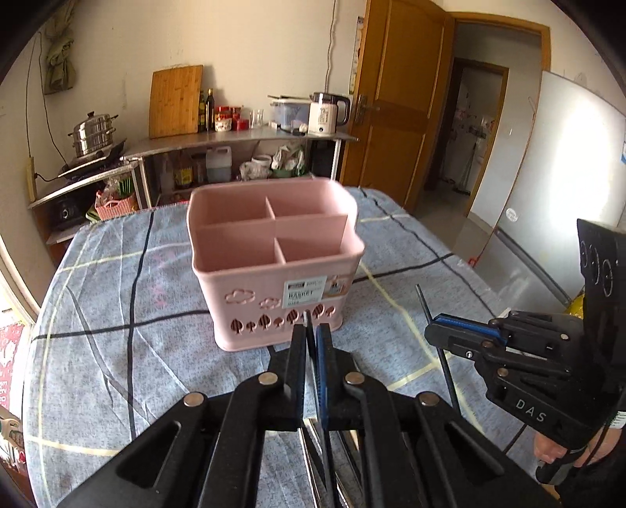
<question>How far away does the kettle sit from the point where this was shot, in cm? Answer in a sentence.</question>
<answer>It's 100.9 cm away.</answer>
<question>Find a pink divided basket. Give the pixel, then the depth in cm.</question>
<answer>(274, 281), 19.0 cm</answer>
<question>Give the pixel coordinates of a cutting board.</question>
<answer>(176, 101)</answer>
